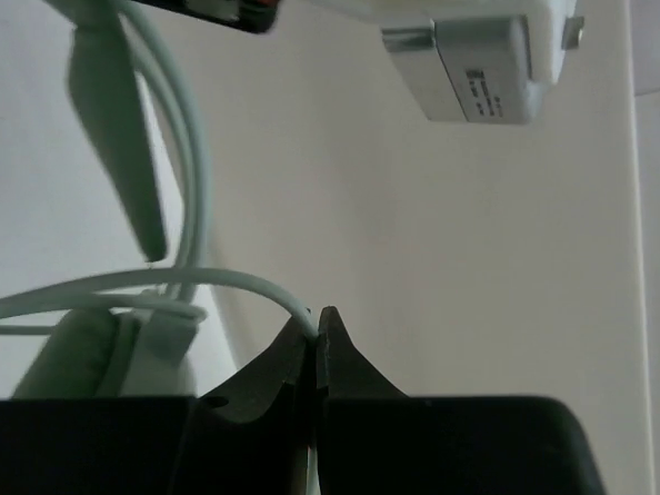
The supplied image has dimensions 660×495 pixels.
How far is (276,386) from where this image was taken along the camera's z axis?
0.08m

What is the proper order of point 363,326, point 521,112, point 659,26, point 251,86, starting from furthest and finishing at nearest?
point 363,326
point 251,86
point 659,26
point 521,112

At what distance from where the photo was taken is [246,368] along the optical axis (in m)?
0.09

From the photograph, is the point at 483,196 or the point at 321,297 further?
the point at 321,297

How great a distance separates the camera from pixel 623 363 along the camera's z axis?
1.643ft

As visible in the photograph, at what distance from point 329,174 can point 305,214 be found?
0.07 m

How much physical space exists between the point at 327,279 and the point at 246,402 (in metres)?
0.53

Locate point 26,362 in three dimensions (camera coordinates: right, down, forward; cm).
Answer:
(-28.1, 10.6, 40.2)

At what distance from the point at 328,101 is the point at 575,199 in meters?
0.29

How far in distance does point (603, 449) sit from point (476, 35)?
25.48 inches

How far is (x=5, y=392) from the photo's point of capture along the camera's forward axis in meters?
0.38

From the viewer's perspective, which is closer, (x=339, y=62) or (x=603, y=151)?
(x=603, y=151)

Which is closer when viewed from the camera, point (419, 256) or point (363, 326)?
point (419, 256)

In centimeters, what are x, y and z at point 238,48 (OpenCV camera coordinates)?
(-11.0, -23.8, 52.8)

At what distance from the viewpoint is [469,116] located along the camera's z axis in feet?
0.31

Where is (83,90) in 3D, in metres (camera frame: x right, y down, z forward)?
(-0.073, -0.047, 0.131)

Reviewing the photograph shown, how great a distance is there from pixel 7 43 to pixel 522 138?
0.52 meters

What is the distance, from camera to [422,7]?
68 mm

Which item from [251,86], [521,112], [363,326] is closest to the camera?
[521,112]

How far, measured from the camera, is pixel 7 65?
0.42 metres

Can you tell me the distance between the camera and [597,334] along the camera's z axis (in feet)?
1.64

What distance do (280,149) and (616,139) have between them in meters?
0.37

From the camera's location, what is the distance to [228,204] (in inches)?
24.07
